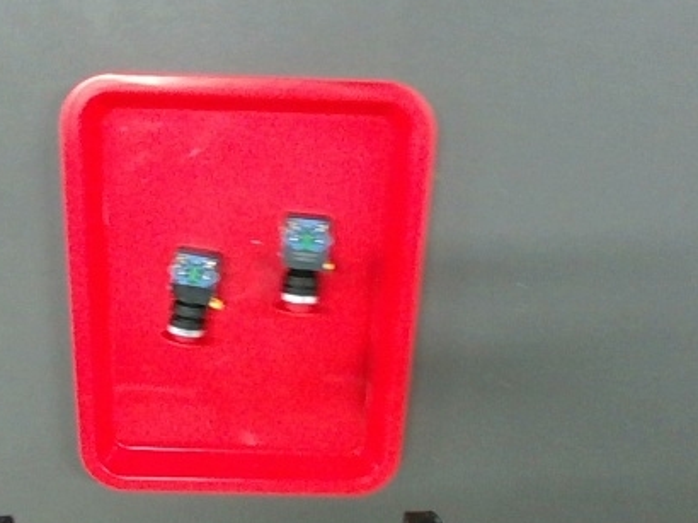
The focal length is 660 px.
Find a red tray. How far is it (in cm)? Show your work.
Pixel: (285, 402)
Edges: (240, 492), (249, 78)
Size in the image = sqrt((249 - 240)**2 + (492 - 78)**2) = 414 px
Real size ~ 33.4 cm
Depth = focal length * real size / size in the image = 660 * 33.4 / 414 = 53.2 cm
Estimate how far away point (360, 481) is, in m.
0.56
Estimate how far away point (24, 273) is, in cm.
52.1
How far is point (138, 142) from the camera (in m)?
0.49
